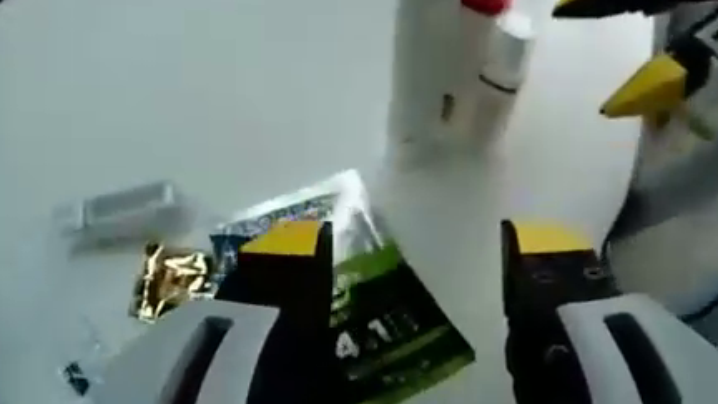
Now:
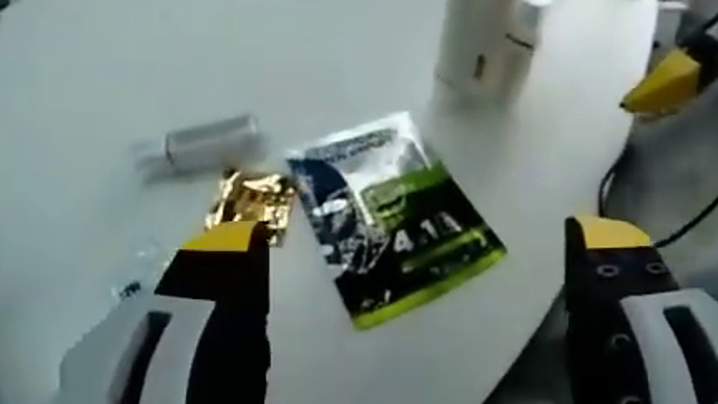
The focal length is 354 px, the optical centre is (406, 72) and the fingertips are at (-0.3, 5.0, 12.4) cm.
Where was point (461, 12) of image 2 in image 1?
[416, 36]
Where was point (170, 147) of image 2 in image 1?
[87, 218]
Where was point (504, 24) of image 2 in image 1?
[476, 57]
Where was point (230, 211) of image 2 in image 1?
[154, 295]
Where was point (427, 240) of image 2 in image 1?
[377, 344]
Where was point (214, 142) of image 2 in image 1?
[133, 214]
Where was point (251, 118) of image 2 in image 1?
[170, 187]
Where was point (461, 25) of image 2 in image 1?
[417, 54]
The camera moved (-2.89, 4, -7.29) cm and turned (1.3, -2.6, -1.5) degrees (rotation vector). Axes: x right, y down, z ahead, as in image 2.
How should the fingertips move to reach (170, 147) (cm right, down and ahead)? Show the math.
Match in image 1: (87, 218)
Lens distortion: too large to triangulate
Depth by eye: about 23.4 cm
Right of the camera: about -19.0 cm
Down from the camera: about 6.0 cm
From the fingertips = (right, down, depth) - fingertips = (-19.0, 6.0, 23.4) - (-0.3, 5.0, 12.4) = (-18.7, 1.0, 11.0) cm
Would the fingertips close on that exact spot? no
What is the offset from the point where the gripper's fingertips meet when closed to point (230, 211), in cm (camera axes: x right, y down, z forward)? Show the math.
Match in image 1: (154, 295)
Lens distortion: too large to triangulate
Depth by eye: about 22.7 cm
Right of the camera: about -13.2 cm
Down from the camera: about 10.4 cm
From the fingertips = (right, down, depth) - fingertips = (-13.2, 10.4, 22.7) - (-0.3, 5.0, 12.4) = (-12.9, 5.4, 10.3) cm
Would the fingertips close on that exact spot? no
